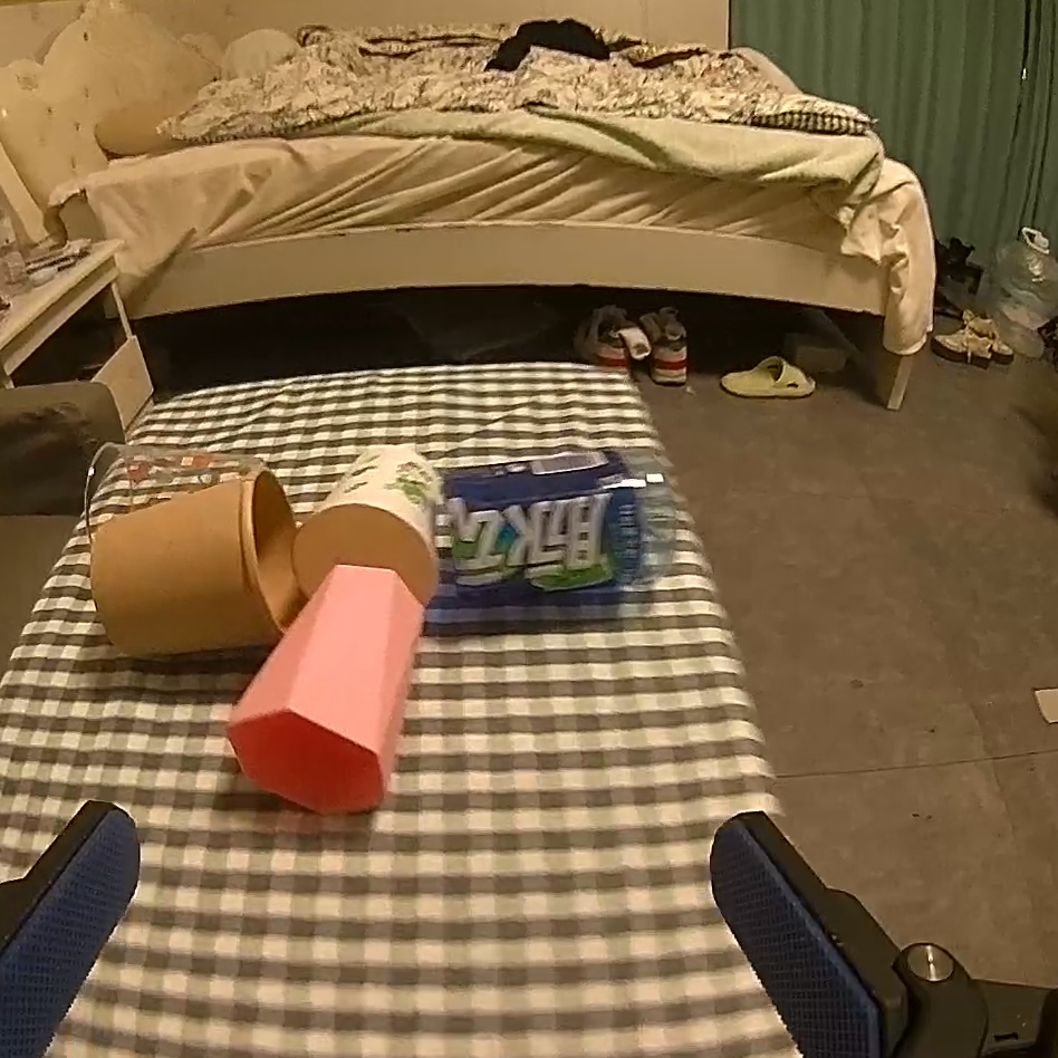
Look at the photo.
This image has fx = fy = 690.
Operator: To drag the white paper cup near (375,520) away from the brown paper cup near (195,570), should I pull it leftward in the picture?
a. yes b. no
Robot: b
Operator: Suppose the white paper cup near (375,520) is dragged straight away from the brown paper cup near (195,570). Which way does it move in the camera's view, left or right?
a. right b. left
Robot: a
